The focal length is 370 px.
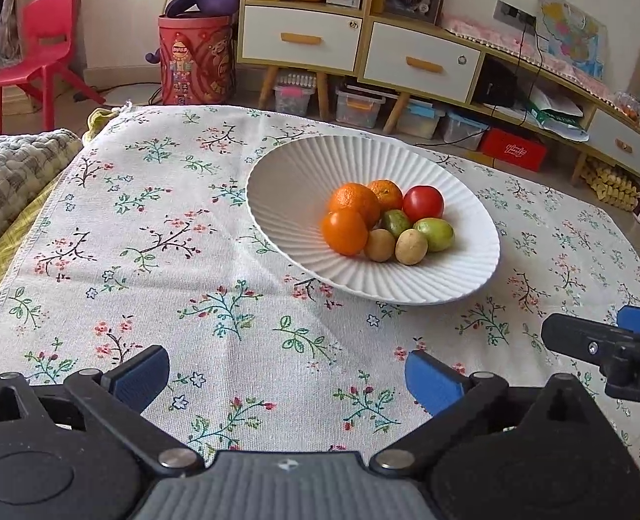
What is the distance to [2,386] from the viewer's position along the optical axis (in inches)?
2.56

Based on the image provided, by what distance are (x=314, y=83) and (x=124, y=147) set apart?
3.118 feet

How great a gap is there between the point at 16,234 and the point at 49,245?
49 mm

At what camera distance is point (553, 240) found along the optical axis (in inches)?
15.34

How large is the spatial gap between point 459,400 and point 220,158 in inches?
13.63

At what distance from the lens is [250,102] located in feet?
4.046

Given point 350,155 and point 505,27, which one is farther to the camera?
point 505,27

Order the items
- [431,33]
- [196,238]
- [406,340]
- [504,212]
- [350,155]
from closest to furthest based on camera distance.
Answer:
1. [406,340]
2. [196,238]
3. [350,155]
4. [504,212]
5. [431,33]

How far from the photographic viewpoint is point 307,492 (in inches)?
2.05

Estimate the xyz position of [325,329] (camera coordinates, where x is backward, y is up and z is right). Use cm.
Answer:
(-24.2, -4.6, 0.4)

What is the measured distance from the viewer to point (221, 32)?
3.324 feet

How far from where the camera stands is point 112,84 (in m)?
1.291

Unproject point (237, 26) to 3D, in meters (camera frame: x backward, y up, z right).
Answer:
(-1.048, 0.793, -0.261)

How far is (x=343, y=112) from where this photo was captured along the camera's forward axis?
47.89 inches

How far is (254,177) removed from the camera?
0.285m

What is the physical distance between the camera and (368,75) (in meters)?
1.075

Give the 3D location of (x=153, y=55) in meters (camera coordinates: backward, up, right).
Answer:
(-1.039, 0.714, -0.558)

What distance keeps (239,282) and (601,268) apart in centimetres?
43.9

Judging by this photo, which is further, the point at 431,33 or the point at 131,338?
the point at 431,33

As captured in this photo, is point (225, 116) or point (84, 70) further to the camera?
point (84, 70)

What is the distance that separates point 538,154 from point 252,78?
1141 mm

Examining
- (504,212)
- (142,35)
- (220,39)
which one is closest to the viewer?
(504,212)

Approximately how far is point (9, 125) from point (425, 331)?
5.269 feet
